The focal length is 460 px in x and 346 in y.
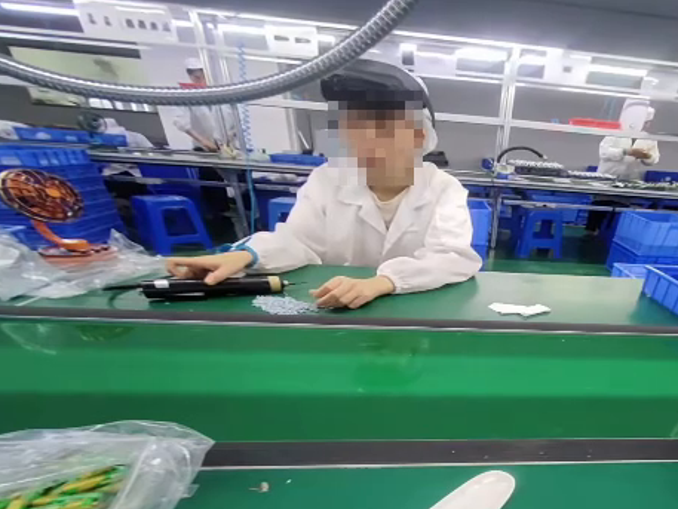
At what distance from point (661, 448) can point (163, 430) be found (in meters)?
0.429

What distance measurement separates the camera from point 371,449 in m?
0.382

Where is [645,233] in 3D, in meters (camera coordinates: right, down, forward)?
(1.895, -0.255, 2.683)

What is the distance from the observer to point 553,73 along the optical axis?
10.334ft

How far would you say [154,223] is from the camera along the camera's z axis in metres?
3.493

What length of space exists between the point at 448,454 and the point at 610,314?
0.695 m

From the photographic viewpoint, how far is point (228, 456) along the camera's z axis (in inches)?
15.99

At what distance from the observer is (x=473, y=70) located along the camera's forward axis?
3.850m

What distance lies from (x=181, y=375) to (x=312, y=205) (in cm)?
52.8

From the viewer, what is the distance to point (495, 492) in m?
0.296

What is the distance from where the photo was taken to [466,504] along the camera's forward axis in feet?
0.952

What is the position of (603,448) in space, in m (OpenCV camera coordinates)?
(0.234, 0.228, 0.340)

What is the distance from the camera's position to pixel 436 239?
0.985m

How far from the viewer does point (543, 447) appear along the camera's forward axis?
35.1 cm

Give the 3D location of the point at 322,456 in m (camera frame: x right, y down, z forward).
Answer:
(-0.024, 0.229, 0.385)
